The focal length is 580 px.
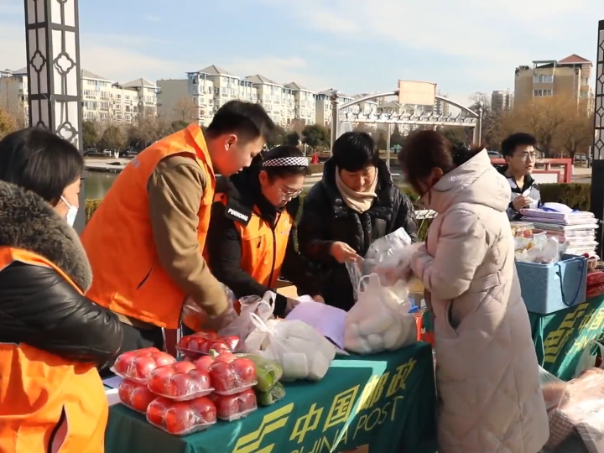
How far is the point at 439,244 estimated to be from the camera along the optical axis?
2.08m

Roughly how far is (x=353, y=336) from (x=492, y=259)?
1.89ft

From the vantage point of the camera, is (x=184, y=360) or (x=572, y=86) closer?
(x=184, y=360)

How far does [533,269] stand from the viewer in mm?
2988

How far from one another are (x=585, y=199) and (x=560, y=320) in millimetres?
10806

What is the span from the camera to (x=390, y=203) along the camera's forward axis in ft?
9.35

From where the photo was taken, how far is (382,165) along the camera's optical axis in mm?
2800

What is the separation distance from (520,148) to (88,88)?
213ft

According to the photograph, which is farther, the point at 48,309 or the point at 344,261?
the point at 344,261

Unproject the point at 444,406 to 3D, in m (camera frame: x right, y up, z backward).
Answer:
(0.55, -0.70, -2.25)

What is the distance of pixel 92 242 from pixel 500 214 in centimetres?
144

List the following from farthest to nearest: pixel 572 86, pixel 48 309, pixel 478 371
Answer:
pixel 572 86, pixel 478 371, pixel 48 309

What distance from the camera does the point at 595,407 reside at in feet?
8.94

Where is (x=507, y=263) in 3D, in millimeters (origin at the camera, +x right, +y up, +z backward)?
(761, -139, -2139)

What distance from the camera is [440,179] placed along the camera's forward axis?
2072 millimetres

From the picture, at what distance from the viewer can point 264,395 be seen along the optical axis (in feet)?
5.41

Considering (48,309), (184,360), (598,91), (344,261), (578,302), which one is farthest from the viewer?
(598,91)

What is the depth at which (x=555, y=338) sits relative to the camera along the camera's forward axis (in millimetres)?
3182

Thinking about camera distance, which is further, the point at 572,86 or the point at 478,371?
the point at 572,86

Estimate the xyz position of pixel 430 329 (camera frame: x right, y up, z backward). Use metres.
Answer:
(0.66, -0.53, -2.98)

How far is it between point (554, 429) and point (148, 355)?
2006 mm

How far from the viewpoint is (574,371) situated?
3.37 m

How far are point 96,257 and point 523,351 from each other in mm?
1593
